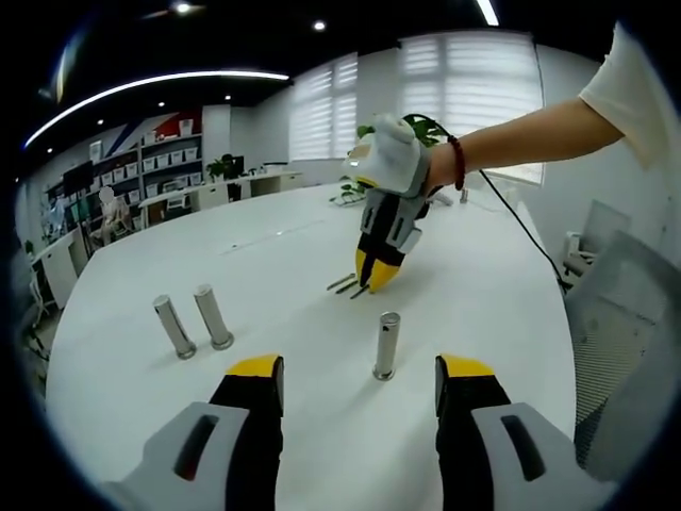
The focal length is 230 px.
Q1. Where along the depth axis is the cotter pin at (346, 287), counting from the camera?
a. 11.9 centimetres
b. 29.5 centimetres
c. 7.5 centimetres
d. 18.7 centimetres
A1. b. 29.5 centimetres

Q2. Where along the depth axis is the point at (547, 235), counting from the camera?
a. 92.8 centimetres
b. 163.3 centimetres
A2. b. 163.3 centimetres

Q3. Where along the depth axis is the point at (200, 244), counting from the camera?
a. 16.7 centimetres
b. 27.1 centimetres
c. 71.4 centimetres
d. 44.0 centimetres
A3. d. 44.0 centimetres

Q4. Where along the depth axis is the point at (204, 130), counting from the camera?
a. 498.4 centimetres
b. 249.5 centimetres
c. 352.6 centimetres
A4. c. 352.6 centimetres

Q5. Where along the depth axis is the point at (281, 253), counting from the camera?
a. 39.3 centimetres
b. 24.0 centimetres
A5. a. 39.3 centimetres

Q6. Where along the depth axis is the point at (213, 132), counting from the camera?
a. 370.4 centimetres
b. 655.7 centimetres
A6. a. 370.4 centimetres

